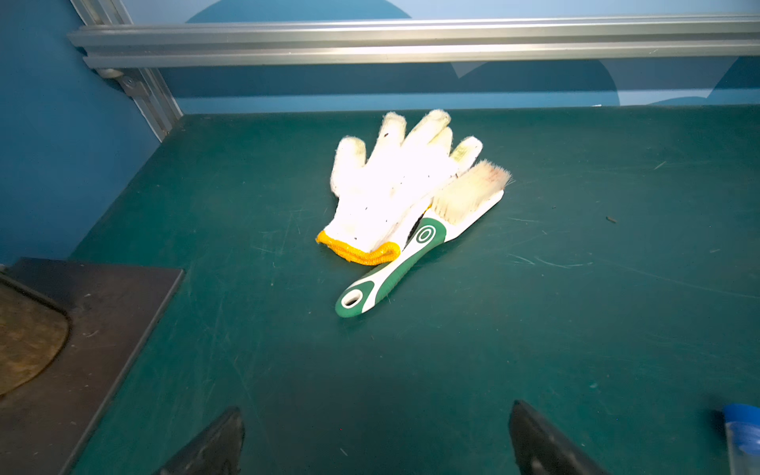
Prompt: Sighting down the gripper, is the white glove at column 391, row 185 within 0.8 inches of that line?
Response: nope

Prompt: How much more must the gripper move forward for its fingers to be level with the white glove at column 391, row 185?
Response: 0.164 meters

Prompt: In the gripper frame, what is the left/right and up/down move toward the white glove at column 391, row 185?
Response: 0.013 meters right and 0.031 meters up

